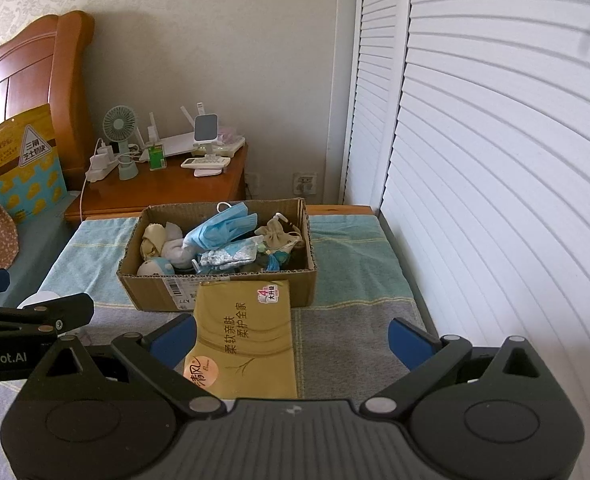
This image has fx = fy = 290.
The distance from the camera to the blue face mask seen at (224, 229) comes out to 349 millimeters.
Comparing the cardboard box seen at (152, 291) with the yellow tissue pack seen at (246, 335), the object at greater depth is the cardboard box.
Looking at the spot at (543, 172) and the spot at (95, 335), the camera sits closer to the spot at (543, 172).
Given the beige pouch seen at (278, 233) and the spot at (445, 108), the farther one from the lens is the beige pouch seen at (278, 233).
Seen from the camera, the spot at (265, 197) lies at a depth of 1114 millimeters.
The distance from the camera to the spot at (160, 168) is 788 millimeters.
